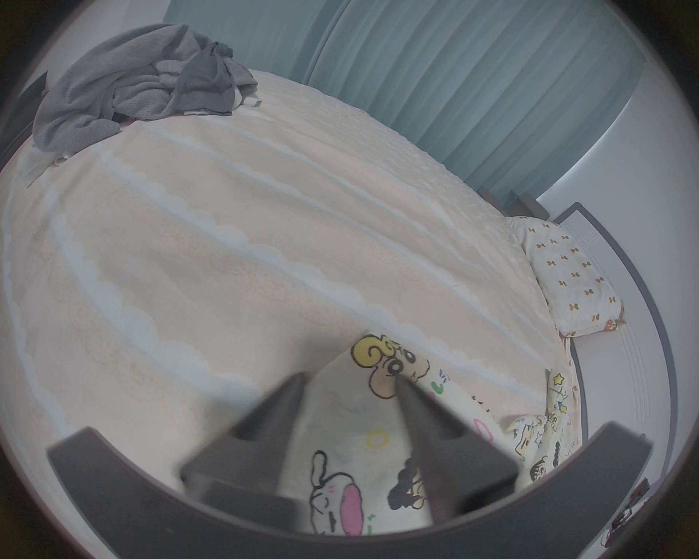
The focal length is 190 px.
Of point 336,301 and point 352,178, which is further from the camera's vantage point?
point 352,178

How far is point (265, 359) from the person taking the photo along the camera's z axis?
0.081 meters

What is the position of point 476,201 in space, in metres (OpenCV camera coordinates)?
(0.497, -0.301, 0.610)

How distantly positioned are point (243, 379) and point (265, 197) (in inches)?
5.18

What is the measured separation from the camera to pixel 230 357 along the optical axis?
2.94 inches

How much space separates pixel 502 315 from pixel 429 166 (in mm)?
523

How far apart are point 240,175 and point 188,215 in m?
0.065

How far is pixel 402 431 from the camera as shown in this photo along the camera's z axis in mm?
79

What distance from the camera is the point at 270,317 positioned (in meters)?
0.093

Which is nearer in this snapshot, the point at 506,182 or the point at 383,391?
the point at 383,391

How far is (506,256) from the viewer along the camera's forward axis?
16.27 inches

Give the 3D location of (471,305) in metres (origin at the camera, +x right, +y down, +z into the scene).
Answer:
(0.138, 0.029, 0.187)

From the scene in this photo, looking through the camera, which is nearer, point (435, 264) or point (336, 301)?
point (336, 301)

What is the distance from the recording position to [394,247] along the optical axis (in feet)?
0.562

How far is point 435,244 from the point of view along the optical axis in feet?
0.712

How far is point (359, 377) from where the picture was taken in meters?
0.082

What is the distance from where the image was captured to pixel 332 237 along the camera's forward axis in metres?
0.145

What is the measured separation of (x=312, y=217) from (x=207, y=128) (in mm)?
207

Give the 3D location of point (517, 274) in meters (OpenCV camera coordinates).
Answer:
(0.434, -0.013, 0.382)

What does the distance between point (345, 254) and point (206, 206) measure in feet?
0.357

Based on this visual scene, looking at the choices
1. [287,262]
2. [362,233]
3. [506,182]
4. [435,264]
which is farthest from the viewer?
[506,182]

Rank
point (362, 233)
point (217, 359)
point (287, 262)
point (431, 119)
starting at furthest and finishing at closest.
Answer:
point (431, 119)
point (362, 233)
point (287, 262)
point (217, 359)
